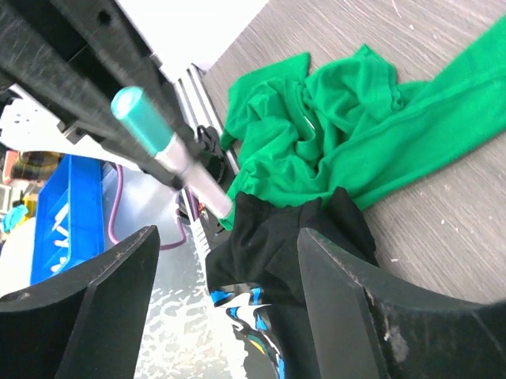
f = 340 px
Query: How far does the green cloth @ (338, 128) sit to either side of the jaws? Tell me briefly.
Result: Roughly 129 mm to the right for the green cloth @ (338, 128).
Query: Relative to my fingertips, how far to the side is the teal pen cap @ (133, 110)? Tell me briefly.
Result: Around 34 mm to the left.
Query: The teal pen cap @ (133, 110): still ahead of the fingertips after they advance 40 mm in the direction they face? True or false?
Result: False.
Query: How far forward is the green cloth @ (338, 128), measured from the fingertips along where the gripper points? Tell me briefly.
Result: I'd say 237 mm.
